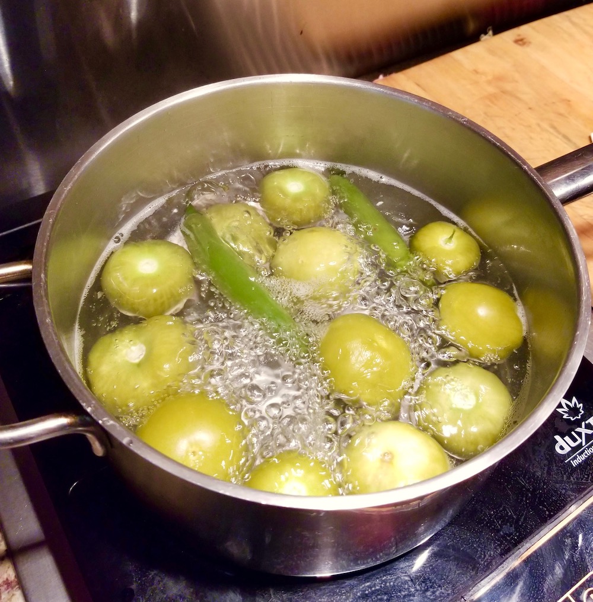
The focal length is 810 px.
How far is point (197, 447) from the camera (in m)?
0.35
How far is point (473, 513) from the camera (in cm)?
38.9
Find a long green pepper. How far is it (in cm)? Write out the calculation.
Pixel: (235, 276)
Endpoints: (184, 218), (303, 348)
Size in the image = sqrt((303 - 184)^2 + (348 - 218)^2) = 176 px
Real size: about 9.3 cm
Distance = focal length * real size / size in the image = 810 * 9.3 / 176 = 42.8 cm
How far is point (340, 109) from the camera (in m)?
0.45
